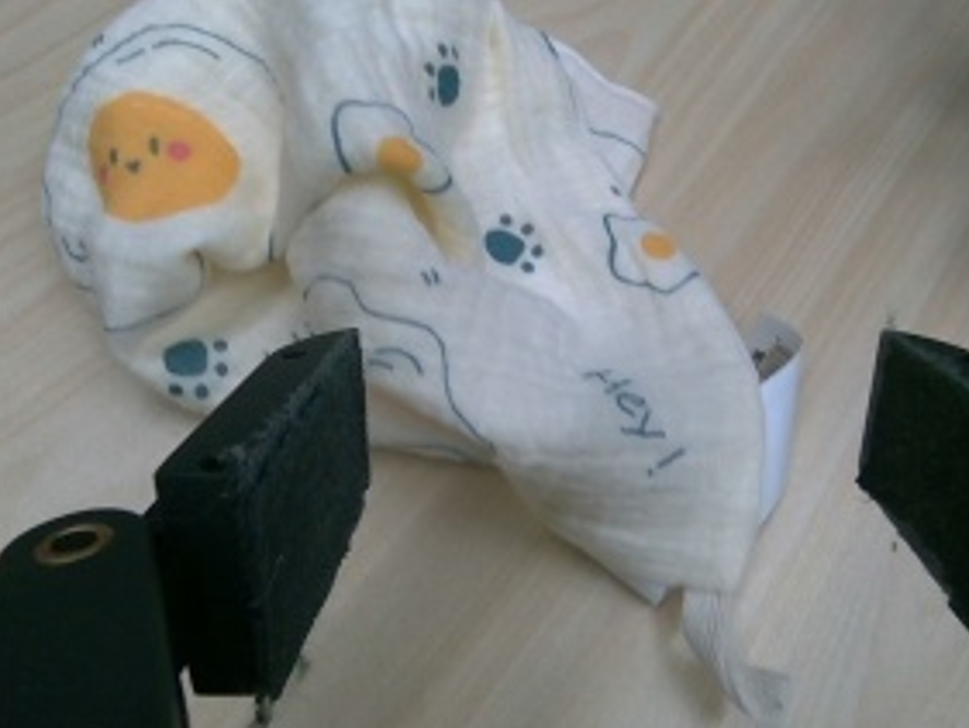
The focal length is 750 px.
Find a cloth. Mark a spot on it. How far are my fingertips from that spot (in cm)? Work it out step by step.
Where the fingertips would meet: at (619, 374), depth ≈ 11.2 cm
Cloth: at (346, 156), depth ≈ 15.5 cm
Ahead = object depth - fingertip depth = 15.5 - 11.2 = 4.3 cm
Right of the fingertips ≈ -5.3 cm
Down from the fingertips ≈ -4.3 cm
Distance = √(ahead² + right² + down²) = √(4.3² + (-5.3)² + (-4.3)²) = 8.1 cm
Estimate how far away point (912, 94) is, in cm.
27.3
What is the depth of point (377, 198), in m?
0.156
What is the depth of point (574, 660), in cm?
16.9
